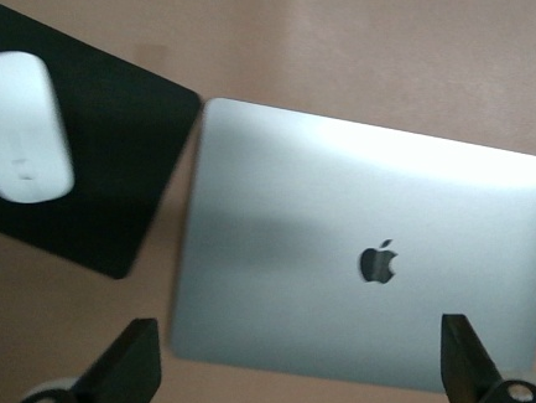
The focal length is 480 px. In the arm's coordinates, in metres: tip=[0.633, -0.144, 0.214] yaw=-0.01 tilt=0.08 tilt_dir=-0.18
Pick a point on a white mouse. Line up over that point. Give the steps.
White mouse: pixel (15, 143)
Where the gripper would land: (297, 195)
Error right in the image ≈ -0.202 m
Error up in the image ≈ 0.048 m
Image right, in the arm's axes = (cos(yaw), sin(yaw)) = (cos(-0.01), sin(-0.01)) = (1.000, -0.010)
Image up, in the arm's axes = (-sin(yaw), cos(yaw)) = (0.010, 1.000)
Move = error right · image right + error up · image up = -0.202 · (1.000, -0.010) + 0.048 · (0.010, 1.000) = (-0.202, 0.050) m
New position = tip + move = (0.633, -0.144) + (-0.202, 0.050) = (0.431, -0.094) m
Distance to move = √((-0.202)² + 0.050²) = 0.208 m
Already lined up (within 0.02 m)? 0.208 ≥ 0.02, so no
